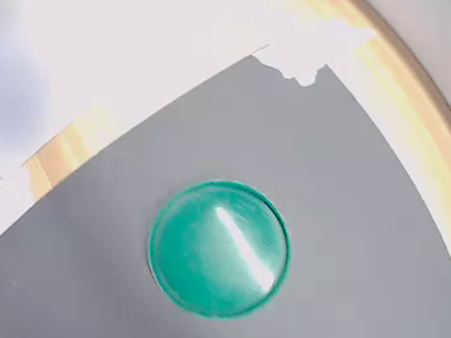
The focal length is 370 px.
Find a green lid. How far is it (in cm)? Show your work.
Position in the image: (220, 239)
Edge pixels: (149, 249), (289, 249)
Apparent size = 289 - 149 = 140 px
Real size ≈ 8.6 cm
Depth = focal length × real size / apparent size = 370 × 8.6 / 140 = 22.7 cm
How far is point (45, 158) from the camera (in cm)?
23.0
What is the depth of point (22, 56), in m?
0.137
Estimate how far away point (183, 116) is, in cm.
24.0
